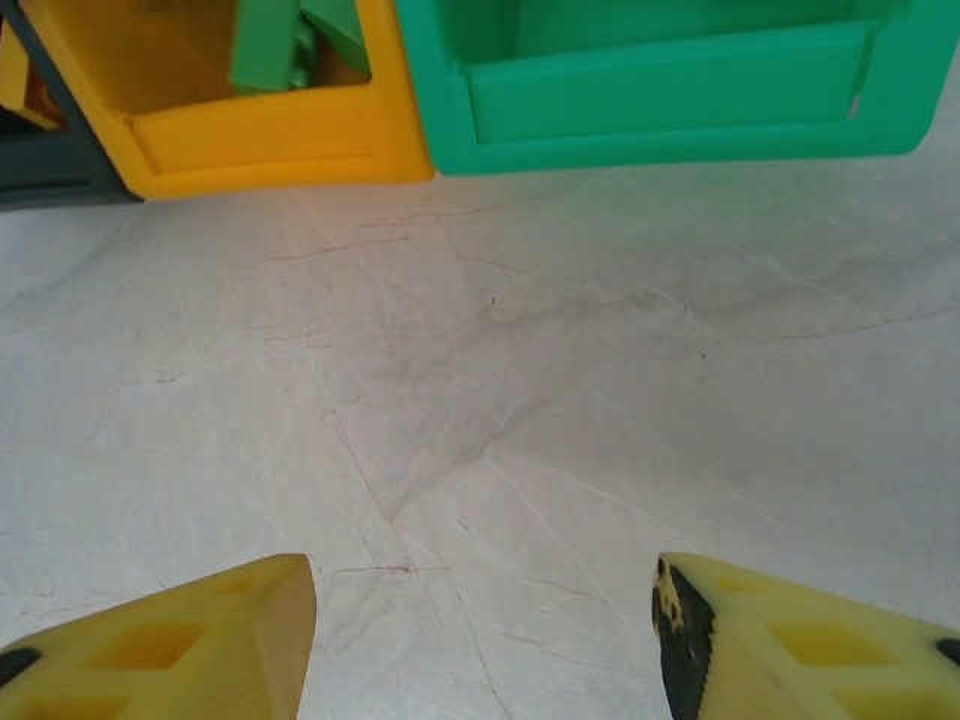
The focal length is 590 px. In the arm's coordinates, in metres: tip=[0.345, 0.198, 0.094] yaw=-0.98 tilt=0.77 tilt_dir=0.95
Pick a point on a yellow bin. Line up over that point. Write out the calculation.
Yellow bin: pixel (144, 63)
Going straight down, the gripper lands at: (574, 552)
Offset right in the picture ≈ -0.134 m
Offset up in the picture ≈ 0.165 m
Picture right, in the arm's axes = (cos(yaw), sin(yaw)) = (cos(-0.98), sin(-0.98)) = (0.557, -0.830)
Picture up, in the arm's axes = (-sin(yaw), cos(yaw)) = (0.830, 0.557)
Move = offset right × picture right + offset up × picture up = -0.134 × (0.557, -0.830) + 0.165 × (0.830, 0.557) = (0.062, 0.203) m
New position = tip + move = (0.345, 0.198) + (0.062, 0.203) = (0.407, 0.401) m
Length of the move = √(0.062² + 0.203²) = 0.212 m
Lined up before moving (within 0.02 m)? 0.212 ≥ 0.02, so no
